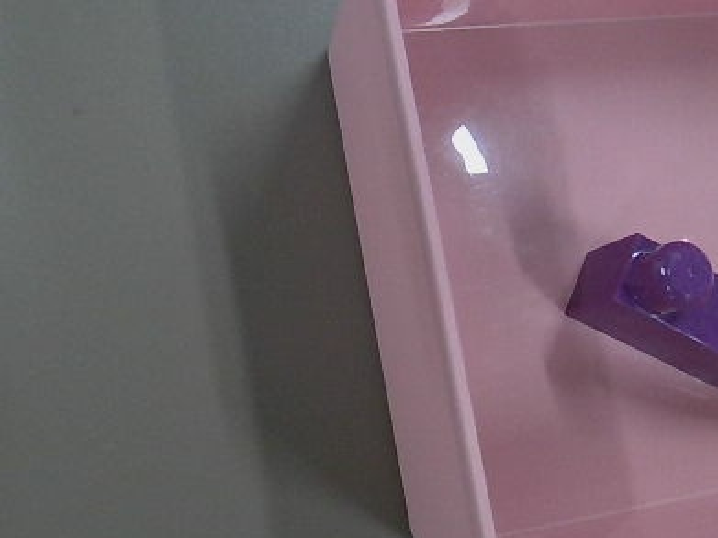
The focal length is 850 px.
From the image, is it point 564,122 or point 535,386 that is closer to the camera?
point 535,386

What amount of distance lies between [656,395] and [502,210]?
0.11 meters

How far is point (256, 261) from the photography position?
0.35 m

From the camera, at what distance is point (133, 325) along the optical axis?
0.33 metres

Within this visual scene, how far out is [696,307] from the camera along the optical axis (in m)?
0.34

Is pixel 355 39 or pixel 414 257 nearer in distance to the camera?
pixel 414 257

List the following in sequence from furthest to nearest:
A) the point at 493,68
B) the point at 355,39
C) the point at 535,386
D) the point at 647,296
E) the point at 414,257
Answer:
the point at 493,68 → the point at 535,386 → the point at 647,296 → the point at 355,39 → the point at 414,257

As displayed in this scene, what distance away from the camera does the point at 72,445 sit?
1.032ft

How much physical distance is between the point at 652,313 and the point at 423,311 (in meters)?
0.12

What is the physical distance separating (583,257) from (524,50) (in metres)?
0.10

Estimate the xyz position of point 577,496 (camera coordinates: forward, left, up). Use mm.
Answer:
(362, -93, -97)

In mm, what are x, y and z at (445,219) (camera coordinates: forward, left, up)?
(373, -37, 21)

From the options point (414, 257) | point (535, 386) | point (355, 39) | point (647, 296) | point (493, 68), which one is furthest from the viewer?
point (493, 68)

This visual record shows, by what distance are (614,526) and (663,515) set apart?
0.081 feet

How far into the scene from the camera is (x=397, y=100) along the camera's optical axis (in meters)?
0.27

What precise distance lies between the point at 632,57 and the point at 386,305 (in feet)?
0.60

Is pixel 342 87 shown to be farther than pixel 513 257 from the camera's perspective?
No

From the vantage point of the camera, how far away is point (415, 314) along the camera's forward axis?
0.935 ft

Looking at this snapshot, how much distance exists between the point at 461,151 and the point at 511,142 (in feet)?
0.08

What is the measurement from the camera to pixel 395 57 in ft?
0.89

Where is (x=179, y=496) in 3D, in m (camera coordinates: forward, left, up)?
(0.321, 0.069, -0.088)

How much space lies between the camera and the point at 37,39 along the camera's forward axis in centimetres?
34.5

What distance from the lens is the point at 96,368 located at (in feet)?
1.06
